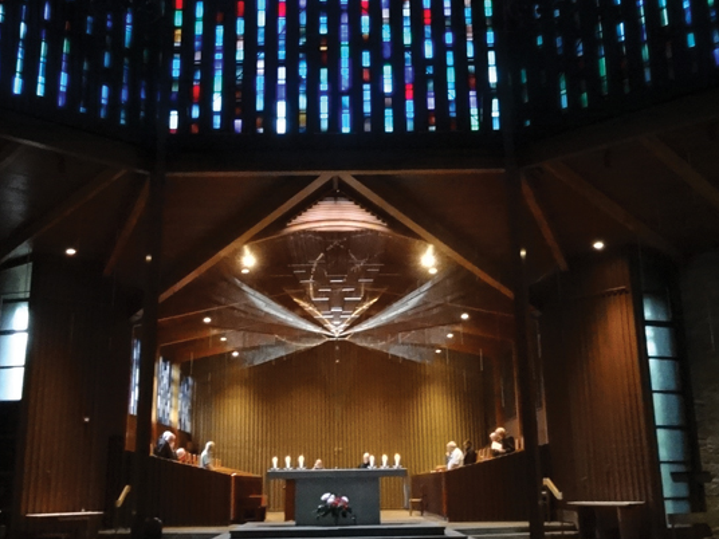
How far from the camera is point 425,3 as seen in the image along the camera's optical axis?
38.8 ft

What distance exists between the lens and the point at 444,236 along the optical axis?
42.1ft

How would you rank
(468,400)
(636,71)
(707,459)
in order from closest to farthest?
(636,71)
(707,459)
(468,400)

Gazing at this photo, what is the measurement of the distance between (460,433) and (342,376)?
3.12 metres

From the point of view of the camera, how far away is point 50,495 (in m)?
12.9

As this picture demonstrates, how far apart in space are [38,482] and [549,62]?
925cm

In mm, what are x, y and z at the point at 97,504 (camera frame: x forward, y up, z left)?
(13660, -3588, 4023)

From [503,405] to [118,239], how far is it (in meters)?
9.89

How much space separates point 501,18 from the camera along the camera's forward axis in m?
11.8

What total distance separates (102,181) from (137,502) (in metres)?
4.05

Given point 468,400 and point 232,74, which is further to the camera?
point 468,400

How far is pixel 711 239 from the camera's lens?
43.1 ft

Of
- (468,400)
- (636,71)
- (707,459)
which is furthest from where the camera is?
(468,400)

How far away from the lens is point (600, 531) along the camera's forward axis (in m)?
13.7

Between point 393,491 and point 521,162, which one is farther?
point 393,491

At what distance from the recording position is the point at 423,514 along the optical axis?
19.6 meters

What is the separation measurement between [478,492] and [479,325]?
313 centimetres

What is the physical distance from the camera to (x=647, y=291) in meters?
13.6

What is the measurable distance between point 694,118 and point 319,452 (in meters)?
13.7

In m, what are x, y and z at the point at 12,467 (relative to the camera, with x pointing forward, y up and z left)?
(12.46, -2.76, 4.87)

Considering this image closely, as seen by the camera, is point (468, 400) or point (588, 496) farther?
point (468, 400)

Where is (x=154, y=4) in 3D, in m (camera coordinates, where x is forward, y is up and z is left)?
(11.58, 3.60, 2.78)

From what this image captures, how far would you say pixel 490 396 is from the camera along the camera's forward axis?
67.8ft
